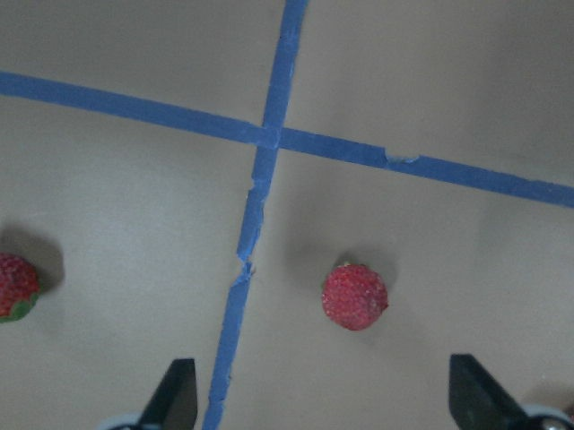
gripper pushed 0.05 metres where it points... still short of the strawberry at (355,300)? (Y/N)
N
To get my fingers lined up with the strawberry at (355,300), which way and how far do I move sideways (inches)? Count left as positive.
-0.7
